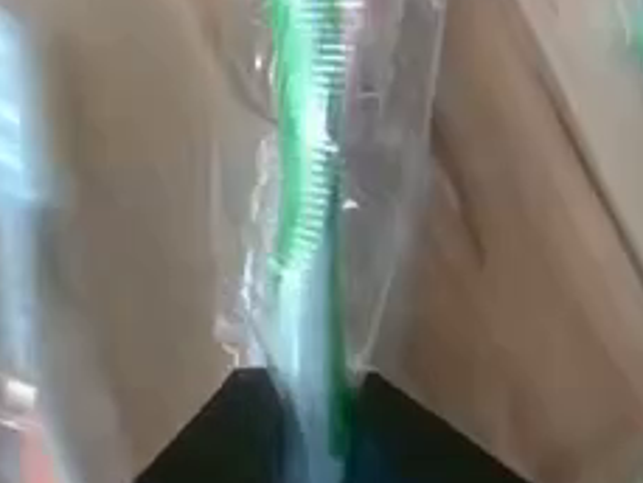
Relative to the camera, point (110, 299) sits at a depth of 5.7 inches.
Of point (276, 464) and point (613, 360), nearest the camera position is point (276, 464).
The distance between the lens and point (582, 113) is 5.4 inches.
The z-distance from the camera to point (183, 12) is 5.6 inches.
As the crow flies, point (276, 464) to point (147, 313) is 2.5 inches.
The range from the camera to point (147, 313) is 5.7 inches.
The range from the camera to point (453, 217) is 5.5 inches.
